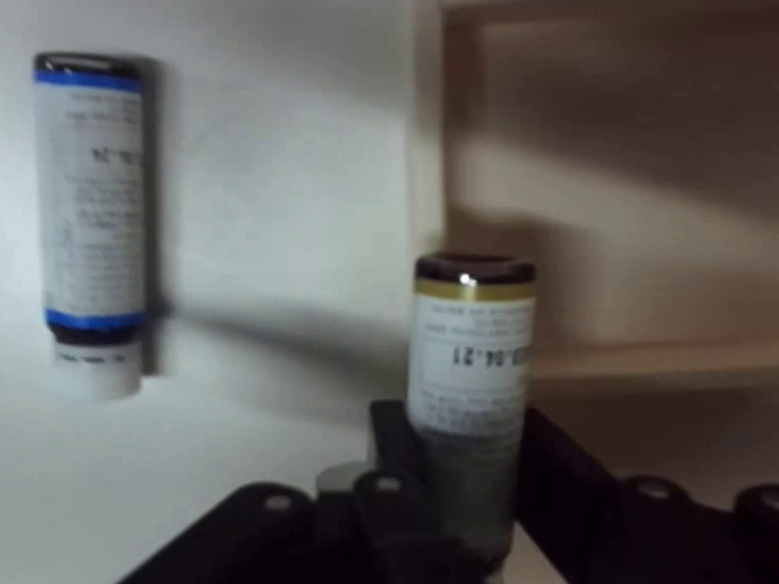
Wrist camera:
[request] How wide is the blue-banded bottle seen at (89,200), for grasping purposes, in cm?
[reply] Just about 2.4 cm.
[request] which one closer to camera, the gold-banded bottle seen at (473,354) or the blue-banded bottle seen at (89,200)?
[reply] The gold-banded bottle is the nearer one.
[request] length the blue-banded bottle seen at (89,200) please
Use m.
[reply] About 0.080 m.
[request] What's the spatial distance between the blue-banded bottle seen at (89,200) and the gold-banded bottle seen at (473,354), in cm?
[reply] I get 9.7 cm.
